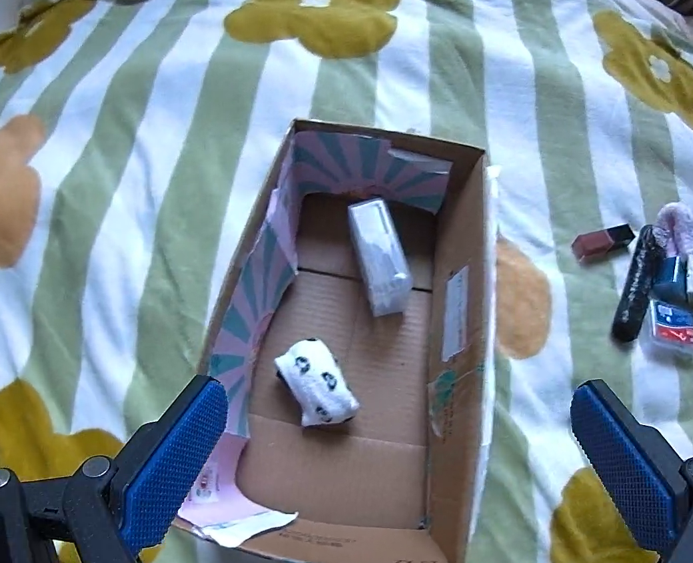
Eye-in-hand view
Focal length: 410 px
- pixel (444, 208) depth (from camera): 39.2 cm
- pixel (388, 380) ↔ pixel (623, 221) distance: 34.3 cm
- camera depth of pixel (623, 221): 40.8 cm
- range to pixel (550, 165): 45.0 cm
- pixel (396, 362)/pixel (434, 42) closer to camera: pixel (396, 362)
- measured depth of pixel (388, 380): 34.4 cm
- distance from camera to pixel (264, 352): 35.0 cm
